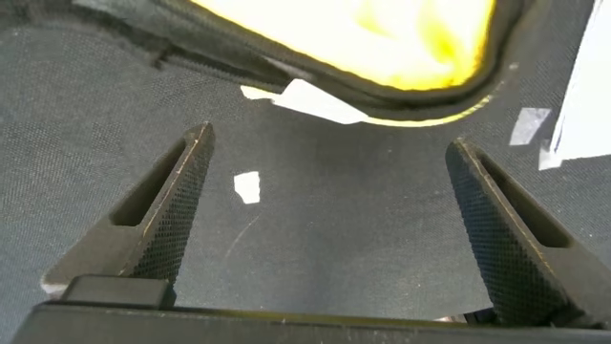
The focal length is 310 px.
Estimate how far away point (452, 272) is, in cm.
28.5
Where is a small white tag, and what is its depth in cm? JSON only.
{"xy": [302, 98], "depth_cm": 19.4}
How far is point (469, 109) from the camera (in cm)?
20.6
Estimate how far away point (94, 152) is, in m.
0.202
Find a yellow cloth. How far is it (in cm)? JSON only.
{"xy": [408, 43], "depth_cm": 17.7}
